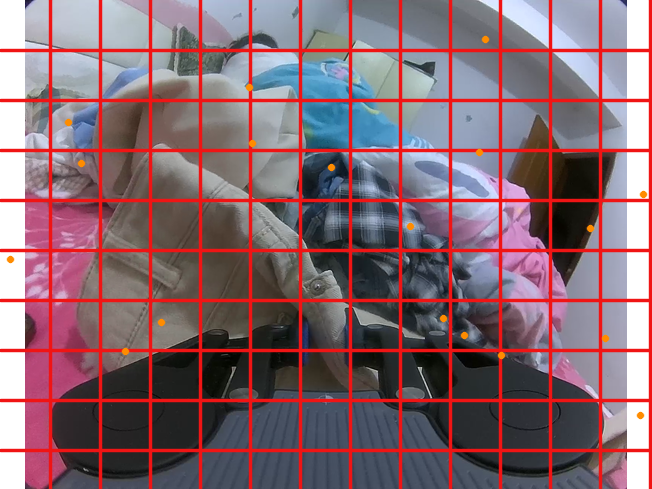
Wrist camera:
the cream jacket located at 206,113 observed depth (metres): 0.269
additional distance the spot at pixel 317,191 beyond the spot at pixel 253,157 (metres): 0.147
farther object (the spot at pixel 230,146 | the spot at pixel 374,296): spot at pixel 374,296
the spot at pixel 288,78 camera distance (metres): 0.561
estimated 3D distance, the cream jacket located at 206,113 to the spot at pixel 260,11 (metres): 1.463
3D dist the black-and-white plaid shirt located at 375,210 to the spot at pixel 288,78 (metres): 0.397
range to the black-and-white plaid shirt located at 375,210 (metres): 0.421
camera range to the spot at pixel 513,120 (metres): 2.060
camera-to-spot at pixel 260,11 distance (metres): 1.124
